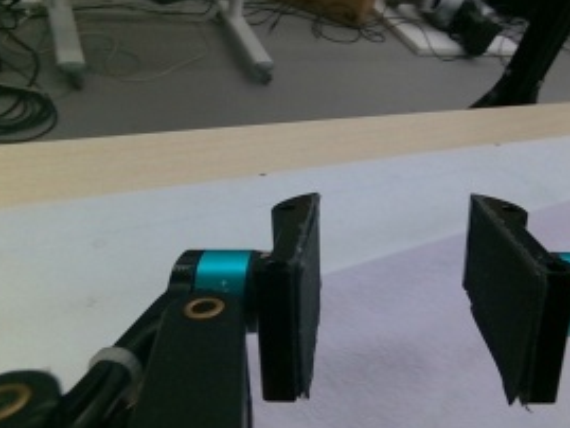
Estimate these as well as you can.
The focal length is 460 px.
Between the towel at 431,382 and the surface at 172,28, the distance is 180.8 cm.
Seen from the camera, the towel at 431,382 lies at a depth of 19.8 cm.
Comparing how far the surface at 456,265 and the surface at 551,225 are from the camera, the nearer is the surface at 456,265.
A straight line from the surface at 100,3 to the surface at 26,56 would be 45.9 cm long.
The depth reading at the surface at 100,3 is 179.9 cm.
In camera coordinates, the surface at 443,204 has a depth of 28.8 cm.
